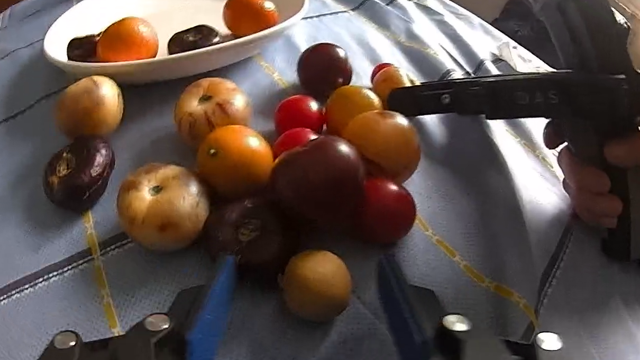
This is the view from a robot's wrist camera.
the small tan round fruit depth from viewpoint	11.6 cm.
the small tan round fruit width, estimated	2.8 cm.
